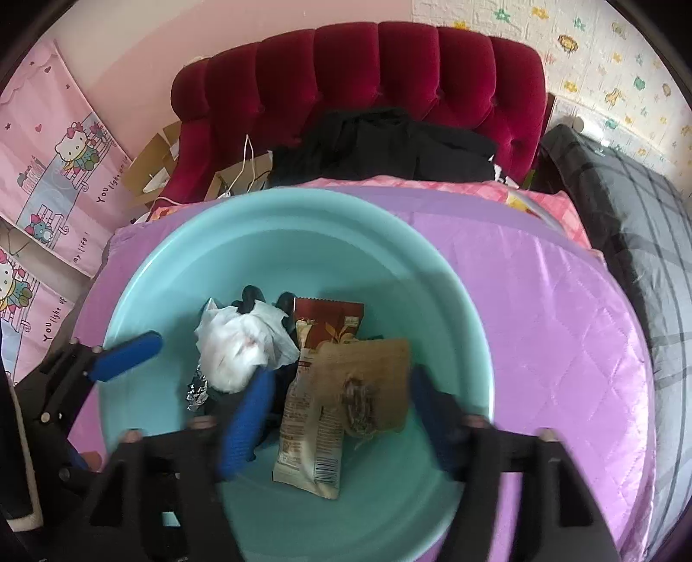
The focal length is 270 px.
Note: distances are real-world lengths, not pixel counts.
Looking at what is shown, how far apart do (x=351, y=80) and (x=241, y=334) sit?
30.28 inches

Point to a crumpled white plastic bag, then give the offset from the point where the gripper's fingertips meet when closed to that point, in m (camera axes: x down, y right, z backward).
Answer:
(242, 346), offset (-0.007, -0.062, -0.027)

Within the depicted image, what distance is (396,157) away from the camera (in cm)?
55.9

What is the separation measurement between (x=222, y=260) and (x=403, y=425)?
7.43 inches

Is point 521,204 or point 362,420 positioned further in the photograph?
point 521,204

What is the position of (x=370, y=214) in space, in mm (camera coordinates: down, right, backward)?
(-53, 18, -158)

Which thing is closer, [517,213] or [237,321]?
[237,321]

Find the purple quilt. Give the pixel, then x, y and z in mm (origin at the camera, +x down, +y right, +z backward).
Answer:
(562, 346), at (43, 205, -180)

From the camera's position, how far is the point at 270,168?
68.8cm

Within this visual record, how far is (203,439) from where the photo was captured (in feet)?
0.23

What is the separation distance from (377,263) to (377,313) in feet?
0.14

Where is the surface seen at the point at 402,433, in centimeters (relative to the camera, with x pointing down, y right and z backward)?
(9.6, 4.4, -17.1)

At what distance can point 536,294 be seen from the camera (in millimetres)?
205

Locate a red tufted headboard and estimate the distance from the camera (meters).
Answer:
(389, 74), 0.542 meters

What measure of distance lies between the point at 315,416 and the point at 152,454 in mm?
131

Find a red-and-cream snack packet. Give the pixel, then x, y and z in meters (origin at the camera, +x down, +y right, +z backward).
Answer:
[312, 424], at (0.091, -0.021, -0.179)

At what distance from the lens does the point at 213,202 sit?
31.3 centimetres

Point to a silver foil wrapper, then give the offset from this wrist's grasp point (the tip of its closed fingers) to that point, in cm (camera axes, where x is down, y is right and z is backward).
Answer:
(197, 391), offset (4.3, -12.6, -6.7)

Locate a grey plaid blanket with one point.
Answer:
[640,216]

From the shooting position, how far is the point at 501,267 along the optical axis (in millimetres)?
223

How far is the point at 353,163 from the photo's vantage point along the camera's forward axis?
0.55 metres

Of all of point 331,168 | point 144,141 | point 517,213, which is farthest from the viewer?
point 144,141

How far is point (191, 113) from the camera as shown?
645 mm
